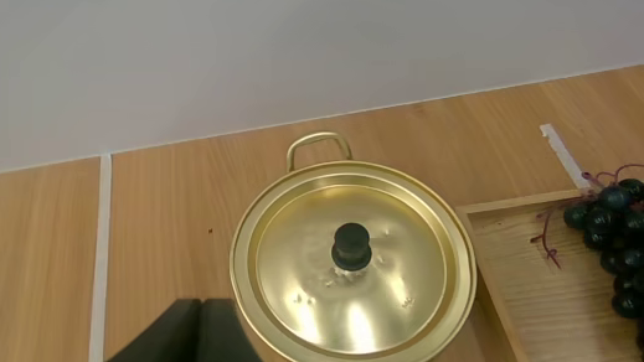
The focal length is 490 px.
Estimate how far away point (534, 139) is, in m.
0.47
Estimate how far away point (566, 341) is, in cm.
35.5
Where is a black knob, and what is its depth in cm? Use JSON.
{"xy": [350, 248], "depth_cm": 31.8}
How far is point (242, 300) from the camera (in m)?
0.33
